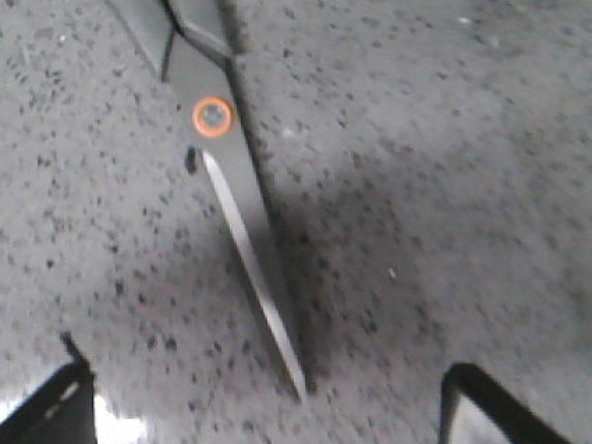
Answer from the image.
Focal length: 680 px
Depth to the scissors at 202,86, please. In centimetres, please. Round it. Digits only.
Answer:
19
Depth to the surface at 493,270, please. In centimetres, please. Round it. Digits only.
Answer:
20
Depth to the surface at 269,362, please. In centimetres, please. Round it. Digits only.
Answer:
20
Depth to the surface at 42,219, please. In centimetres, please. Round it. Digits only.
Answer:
19
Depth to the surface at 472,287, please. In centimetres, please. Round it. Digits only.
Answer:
20
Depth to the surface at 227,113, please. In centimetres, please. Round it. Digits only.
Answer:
19
